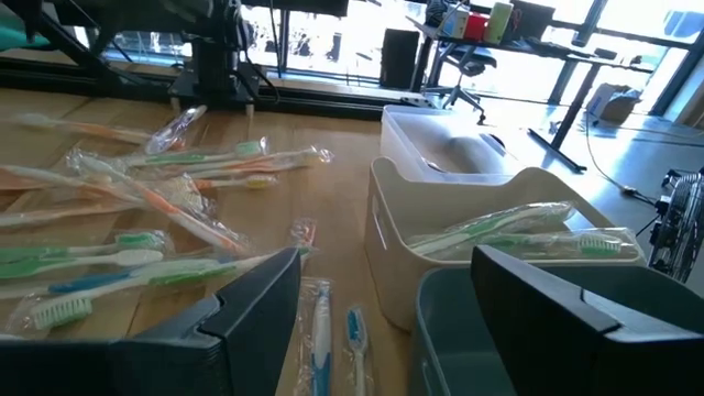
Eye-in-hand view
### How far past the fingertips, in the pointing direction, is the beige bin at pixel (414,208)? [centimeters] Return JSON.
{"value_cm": 23.9}

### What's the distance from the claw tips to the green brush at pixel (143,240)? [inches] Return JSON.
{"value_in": 9.9}

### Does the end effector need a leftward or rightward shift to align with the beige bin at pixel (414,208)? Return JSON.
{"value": "right"}

